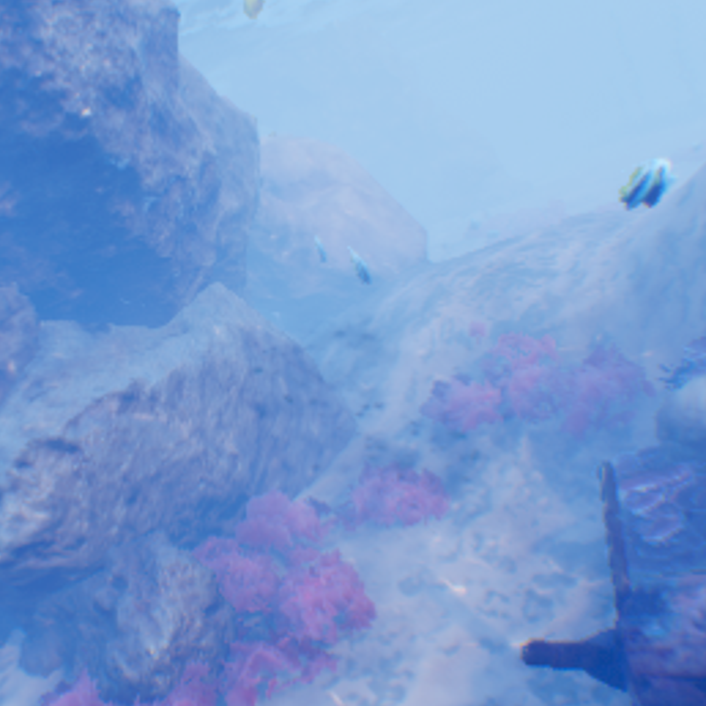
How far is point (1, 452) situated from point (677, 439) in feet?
27.0

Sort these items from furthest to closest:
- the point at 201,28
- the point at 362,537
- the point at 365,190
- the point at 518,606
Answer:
the point at 201,28 > the point at 365,190 > the point at 362,537 > the point at 518,606

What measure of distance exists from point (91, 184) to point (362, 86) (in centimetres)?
4008

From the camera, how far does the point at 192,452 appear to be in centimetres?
1223

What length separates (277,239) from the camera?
22.7m

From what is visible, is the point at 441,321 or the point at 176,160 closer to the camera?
the point at 176,160

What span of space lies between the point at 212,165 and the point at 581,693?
32.6 feet

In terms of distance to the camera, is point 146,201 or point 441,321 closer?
point 146,201

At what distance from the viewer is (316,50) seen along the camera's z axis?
50763mm

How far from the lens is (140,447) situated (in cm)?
1171

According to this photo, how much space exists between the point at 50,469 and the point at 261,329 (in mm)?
5435

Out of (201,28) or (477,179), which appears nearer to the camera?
(201,28)

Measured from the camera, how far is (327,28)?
50.4 metres

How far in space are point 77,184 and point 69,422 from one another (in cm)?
414

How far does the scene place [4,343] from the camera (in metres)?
12.9

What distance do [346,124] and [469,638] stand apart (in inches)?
1704

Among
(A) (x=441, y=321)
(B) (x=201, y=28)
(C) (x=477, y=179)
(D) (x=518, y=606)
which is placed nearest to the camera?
(D) (x=518, y=606)

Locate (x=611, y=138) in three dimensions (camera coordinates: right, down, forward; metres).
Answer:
(16.65, -14.71, 62.01)

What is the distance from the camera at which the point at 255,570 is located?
1192cm

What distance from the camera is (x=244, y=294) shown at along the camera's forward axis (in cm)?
2020

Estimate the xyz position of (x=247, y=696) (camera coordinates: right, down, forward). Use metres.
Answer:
(-1.27, 3.80, 10.12)

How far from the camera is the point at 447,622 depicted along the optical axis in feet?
36.3

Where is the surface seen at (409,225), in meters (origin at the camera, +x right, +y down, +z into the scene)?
(1.36, -3.65, 25.05)
